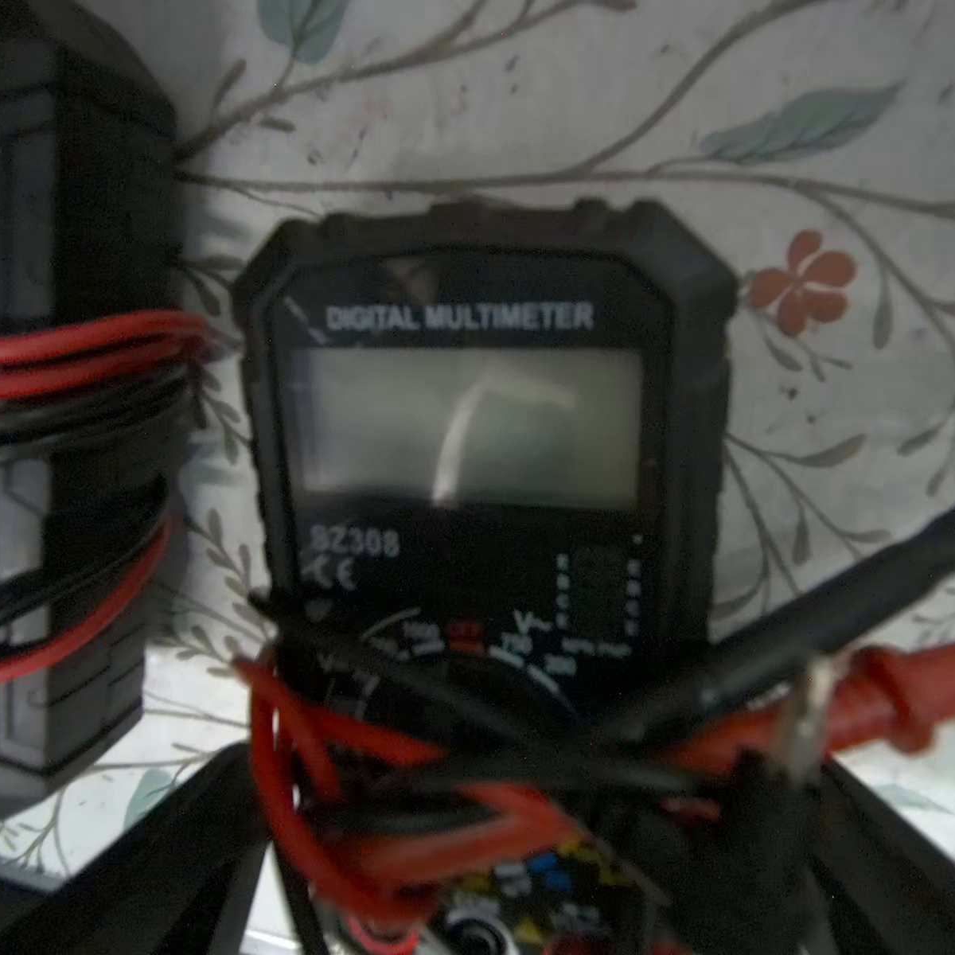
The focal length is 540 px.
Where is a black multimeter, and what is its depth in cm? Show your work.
Location: (485, 360)
Edges: (257, 468), (720, 460)
Size in the image = √((720 − 257)² + (468 − 460)²) = 463 px
Real size ≈ 6.5 cm
Distance = focal length × real size ÷ size in the image = 540 × 6.5 ÷ 463 = 7.6 cm
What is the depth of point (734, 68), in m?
0.084
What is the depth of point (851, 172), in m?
0.086
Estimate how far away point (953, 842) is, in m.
0.115
